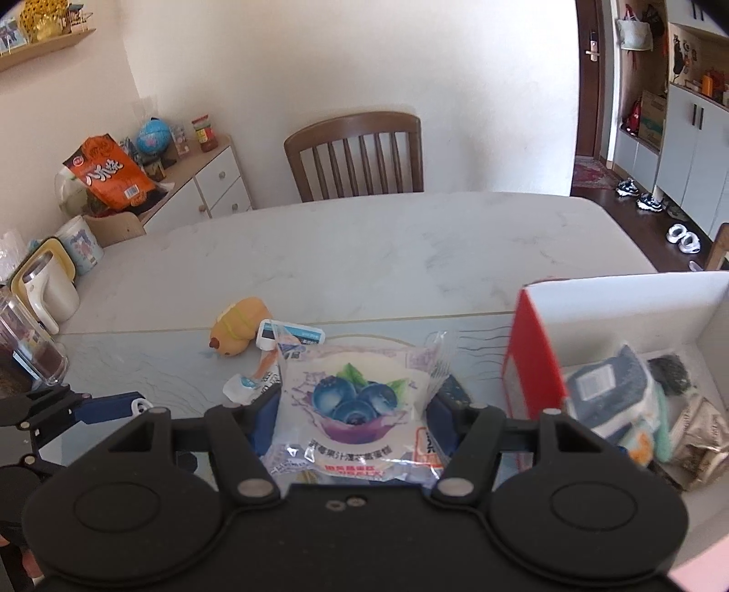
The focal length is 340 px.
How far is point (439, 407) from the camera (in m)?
0.111
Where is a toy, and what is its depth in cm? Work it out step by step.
Location: (233, 329)
Edge pixels: (216, 350), (261, 300)
Size in pixels = sqrt((261 - 216)^2 + (350 - 300)^2) = 67 px
Real size: about 7.4 cm
Distance = focal length * real size / size in pixels = 340 * 7.4 / 67 = 37.6 cm
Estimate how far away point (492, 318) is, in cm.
34.9
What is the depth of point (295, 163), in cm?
102.9
